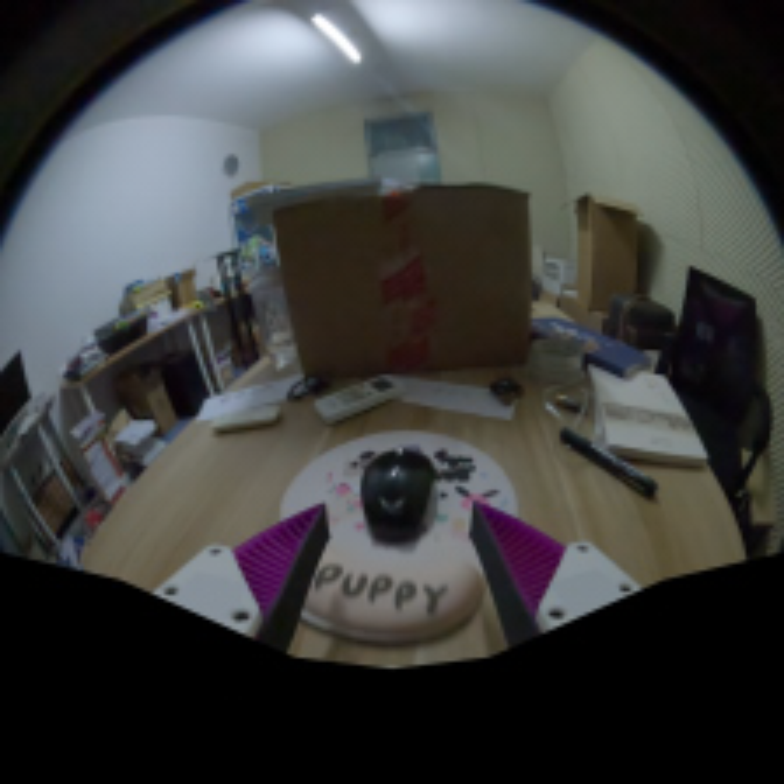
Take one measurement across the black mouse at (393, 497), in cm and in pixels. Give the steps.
Actual span ≈ 6.1 cm
Endpoints: (362, 497), (432, 497)
Span in pixels = 432 - 362 = 70 px
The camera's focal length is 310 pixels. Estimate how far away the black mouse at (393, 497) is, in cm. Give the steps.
Distance = focal length * actual span / span in pixels = 310 * 6.1 / 70 = 27.0 cm
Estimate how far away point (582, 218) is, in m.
1.648
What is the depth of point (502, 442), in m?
0.346
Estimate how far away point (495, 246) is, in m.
0.429
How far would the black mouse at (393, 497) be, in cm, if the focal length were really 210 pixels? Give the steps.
Distance = focal length * actual span / span in pixels = 210 * 6.1 / 70 = 18.3 cm
